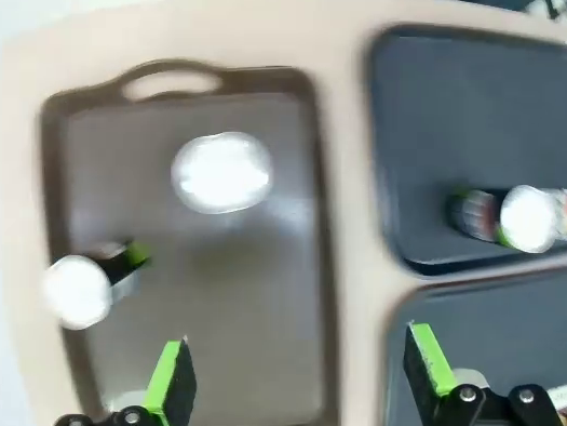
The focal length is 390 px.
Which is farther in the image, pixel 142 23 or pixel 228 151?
pixel 142 23

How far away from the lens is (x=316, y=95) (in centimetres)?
36.5

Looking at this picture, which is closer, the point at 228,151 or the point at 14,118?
the point at 228,151

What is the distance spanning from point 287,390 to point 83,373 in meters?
0.223

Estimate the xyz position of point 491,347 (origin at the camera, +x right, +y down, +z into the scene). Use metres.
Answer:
(0.251, 0.160, 0.405)

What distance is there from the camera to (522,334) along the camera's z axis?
408mm

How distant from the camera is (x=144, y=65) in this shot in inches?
13.28

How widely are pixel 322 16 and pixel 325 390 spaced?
39.0 cm

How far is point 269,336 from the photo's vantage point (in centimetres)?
38.1

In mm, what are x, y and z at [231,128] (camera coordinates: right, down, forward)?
(-49, -80, 362)

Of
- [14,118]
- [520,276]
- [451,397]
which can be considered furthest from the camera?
[520,276]

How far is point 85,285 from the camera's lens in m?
0.249

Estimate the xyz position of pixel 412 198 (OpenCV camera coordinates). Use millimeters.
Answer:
(130, -15, 382)

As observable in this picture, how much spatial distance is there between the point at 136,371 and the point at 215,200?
0.801 ft

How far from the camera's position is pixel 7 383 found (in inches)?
14.64

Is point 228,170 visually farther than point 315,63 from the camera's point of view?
No

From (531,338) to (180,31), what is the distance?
0.541m

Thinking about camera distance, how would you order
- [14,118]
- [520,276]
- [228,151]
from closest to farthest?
[228,151], [14,118], [520,276]

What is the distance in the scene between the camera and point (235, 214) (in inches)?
14.49

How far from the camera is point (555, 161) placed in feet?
1.284

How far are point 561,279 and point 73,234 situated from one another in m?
0.572

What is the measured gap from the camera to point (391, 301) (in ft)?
1.281

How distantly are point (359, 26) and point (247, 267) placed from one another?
0.268 metres
